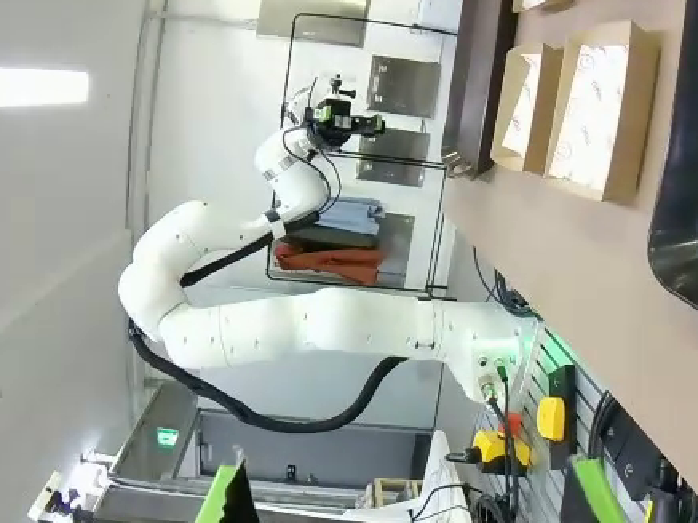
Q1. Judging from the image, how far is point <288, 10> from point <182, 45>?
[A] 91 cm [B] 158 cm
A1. A

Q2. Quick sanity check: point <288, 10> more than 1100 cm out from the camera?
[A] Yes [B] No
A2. B

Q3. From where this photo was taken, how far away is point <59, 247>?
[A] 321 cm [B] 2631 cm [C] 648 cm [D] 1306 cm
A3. A

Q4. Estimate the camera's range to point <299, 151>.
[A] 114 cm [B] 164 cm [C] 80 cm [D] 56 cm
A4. A

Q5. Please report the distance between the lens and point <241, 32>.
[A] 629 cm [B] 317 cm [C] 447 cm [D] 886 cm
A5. C

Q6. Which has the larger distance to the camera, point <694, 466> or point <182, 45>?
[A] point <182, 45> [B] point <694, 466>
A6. A

